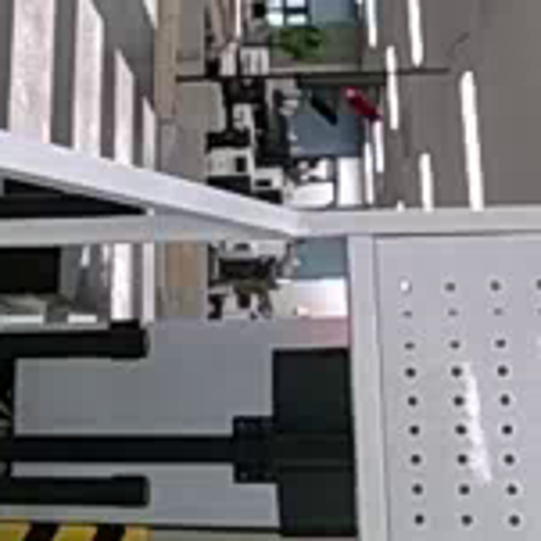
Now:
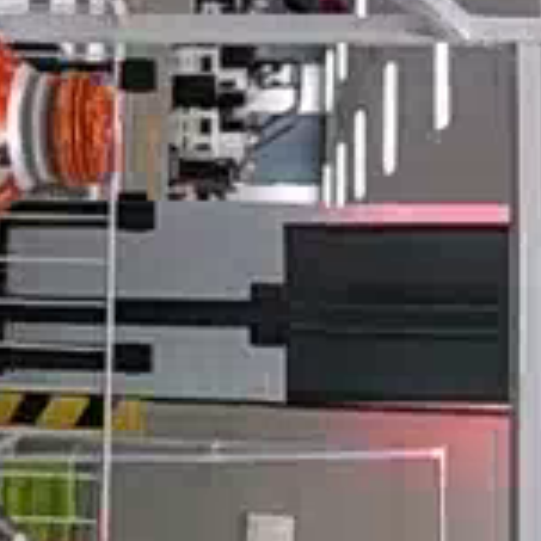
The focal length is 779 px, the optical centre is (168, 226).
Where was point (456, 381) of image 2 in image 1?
hidden
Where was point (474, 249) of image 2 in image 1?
hidden
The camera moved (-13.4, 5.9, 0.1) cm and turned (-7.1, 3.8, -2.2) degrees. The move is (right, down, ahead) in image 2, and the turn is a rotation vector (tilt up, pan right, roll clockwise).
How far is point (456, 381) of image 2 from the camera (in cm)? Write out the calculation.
Match in image 1: hidden, so can't triangulate
Estimated depth ≈ 142.3 cm
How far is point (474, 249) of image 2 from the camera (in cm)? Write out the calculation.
Match in image 1: hidden, so can't triangulate
Estimated depth ≈ 143.9 cm
